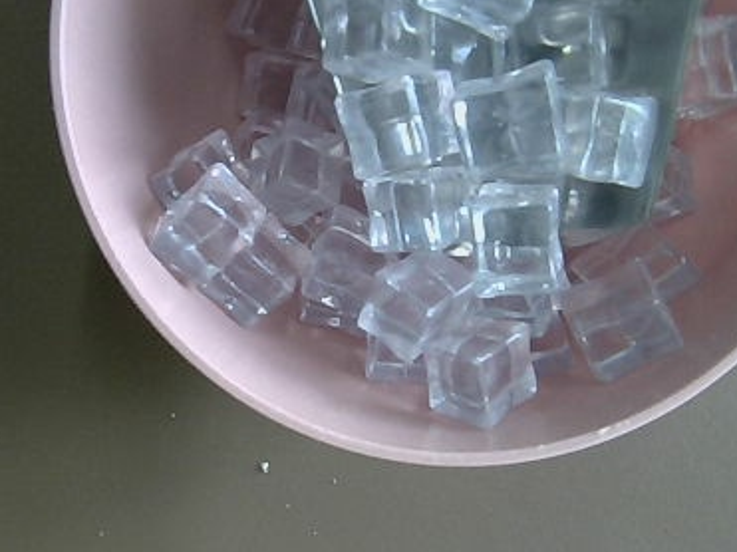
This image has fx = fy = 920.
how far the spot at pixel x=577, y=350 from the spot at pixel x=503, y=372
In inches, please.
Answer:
Roughly 1.0 inches.
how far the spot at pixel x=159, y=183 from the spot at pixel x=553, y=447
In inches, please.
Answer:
Roughly 5.2 inches.
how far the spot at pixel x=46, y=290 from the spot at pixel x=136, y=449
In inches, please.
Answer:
Roughly 2.6 inches.
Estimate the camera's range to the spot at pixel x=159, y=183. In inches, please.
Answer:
10.4 inches.
